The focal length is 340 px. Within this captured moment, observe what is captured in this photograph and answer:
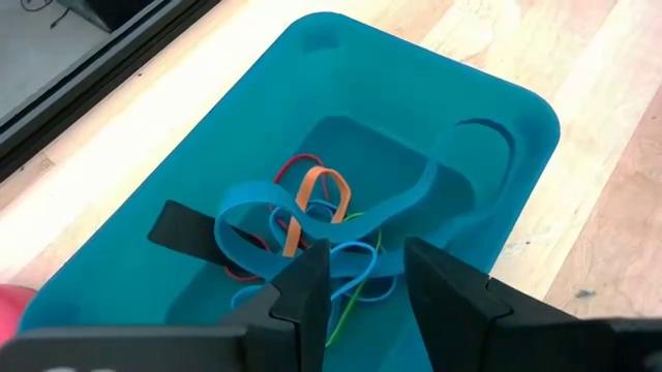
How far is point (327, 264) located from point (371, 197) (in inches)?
4.07

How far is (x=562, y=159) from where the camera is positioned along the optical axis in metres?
0.19

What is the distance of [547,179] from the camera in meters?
0.18

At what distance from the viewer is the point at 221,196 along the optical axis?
17.1cm

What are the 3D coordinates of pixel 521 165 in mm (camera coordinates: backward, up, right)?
(-131, 9, 74)

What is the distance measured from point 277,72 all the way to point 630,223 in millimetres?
195

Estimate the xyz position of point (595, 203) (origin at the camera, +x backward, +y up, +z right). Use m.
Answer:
(-0.177, -0.007, 0.139)

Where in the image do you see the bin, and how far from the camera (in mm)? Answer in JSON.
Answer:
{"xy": [309, 62], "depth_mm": 177}

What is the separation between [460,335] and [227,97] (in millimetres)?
126

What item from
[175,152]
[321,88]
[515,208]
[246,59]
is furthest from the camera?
[246,59]

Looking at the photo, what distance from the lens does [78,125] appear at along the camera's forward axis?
0.759ft

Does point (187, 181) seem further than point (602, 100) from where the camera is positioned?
No

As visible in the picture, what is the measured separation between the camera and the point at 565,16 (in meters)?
0.23

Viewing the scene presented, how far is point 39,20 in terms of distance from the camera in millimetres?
1630

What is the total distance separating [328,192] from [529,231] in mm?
108

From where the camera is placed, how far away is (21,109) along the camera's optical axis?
0.22 metres

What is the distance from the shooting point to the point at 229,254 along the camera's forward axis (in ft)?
0.48

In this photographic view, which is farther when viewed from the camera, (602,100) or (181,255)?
(602,100)
